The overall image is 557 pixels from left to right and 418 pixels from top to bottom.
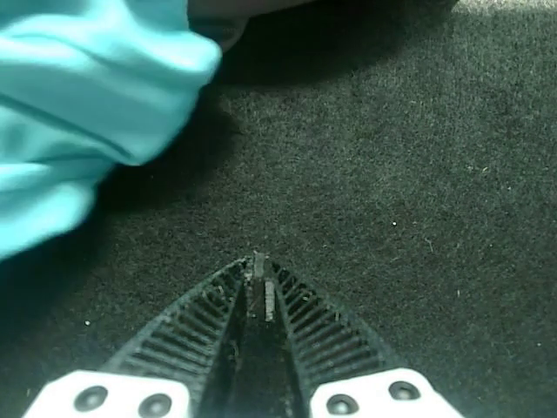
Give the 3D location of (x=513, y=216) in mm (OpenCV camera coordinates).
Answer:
(91, 5, 151)

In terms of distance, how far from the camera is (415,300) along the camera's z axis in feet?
0.479

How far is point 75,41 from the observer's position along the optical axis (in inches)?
4.18

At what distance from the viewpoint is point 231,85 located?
15.6 cm

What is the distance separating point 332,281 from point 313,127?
0.195 feet

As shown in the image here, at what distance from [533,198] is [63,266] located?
177 mm

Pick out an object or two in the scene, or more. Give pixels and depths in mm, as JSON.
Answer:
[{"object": "black table", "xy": [418, 157], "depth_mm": 154}]

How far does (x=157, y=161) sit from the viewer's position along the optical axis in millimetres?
151

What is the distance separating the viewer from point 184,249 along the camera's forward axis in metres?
0.146

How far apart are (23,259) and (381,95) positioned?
148 mm

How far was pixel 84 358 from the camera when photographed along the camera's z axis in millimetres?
139

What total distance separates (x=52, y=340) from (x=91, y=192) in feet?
0.180

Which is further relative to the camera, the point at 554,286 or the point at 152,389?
the point at 554,286

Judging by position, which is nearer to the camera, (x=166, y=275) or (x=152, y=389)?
(x=152, y=389)

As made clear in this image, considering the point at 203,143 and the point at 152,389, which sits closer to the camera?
the point at 152,389

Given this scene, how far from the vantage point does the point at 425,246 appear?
0.149 metres

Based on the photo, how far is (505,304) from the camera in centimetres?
14.6

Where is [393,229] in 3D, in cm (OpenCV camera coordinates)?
(4.5, 1.0, 15.0)
